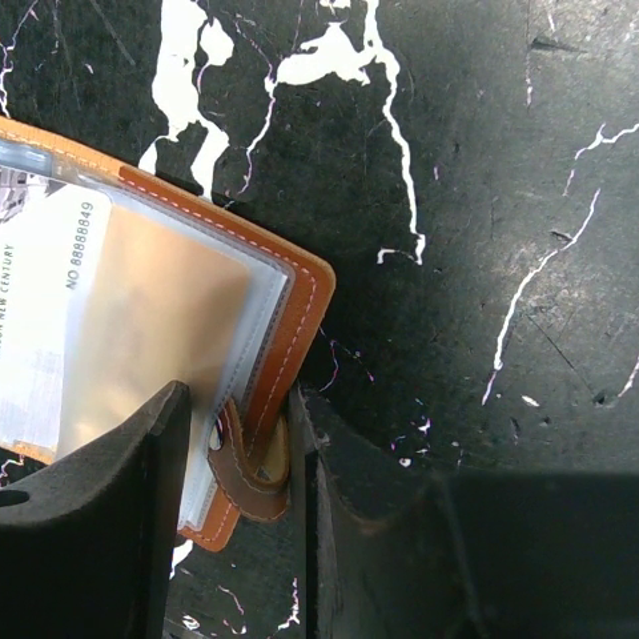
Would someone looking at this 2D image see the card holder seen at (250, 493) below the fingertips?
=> yes
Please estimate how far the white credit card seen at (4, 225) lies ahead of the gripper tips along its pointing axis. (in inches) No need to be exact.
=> 1 inch
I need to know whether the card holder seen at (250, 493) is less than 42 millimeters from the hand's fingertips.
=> yes
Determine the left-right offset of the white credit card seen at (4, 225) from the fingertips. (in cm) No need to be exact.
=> left: 5 centimeters
